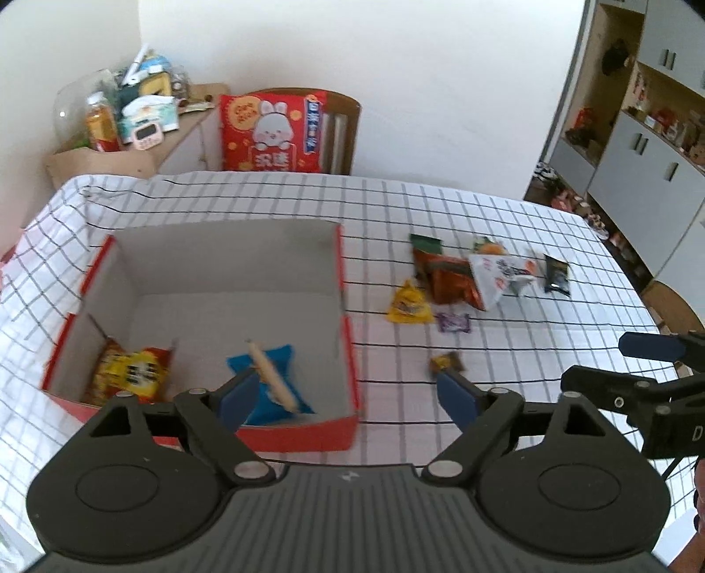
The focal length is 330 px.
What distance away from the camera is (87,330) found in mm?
257

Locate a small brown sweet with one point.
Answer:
[447,364]

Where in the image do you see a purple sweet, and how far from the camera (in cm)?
(454, 322), 39.2 cm

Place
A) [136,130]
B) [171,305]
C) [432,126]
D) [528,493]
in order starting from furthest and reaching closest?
[432,126] > [136,130] > [171,305] > [528,493]

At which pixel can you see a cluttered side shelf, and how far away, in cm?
(132, 118), 61.6 cm

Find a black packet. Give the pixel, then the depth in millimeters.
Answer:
(556, 273), 447 millimeters

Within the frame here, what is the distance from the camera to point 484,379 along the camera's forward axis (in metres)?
0.35

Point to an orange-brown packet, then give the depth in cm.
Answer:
(445,277), 39.0 cm

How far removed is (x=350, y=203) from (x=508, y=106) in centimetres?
95.3

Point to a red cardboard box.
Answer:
[337, 275]

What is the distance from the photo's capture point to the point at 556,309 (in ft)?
1.42

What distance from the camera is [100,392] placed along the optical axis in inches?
9.42

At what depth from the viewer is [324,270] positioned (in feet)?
1.27

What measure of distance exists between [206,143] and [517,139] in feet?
3.80

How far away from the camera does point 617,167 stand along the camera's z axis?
5.571 feet

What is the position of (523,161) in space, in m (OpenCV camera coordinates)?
(0.744, -0.568, 1.189)

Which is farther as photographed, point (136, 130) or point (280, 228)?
point (136, 130)

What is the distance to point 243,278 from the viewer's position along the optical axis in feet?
1.26

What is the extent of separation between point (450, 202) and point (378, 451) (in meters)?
0.47

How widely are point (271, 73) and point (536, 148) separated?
43.13 inches

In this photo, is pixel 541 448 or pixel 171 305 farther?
pixel 171 305

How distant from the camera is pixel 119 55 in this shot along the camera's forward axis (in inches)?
25.64

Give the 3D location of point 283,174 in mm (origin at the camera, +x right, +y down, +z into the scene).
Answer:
(-127, -230, 602)
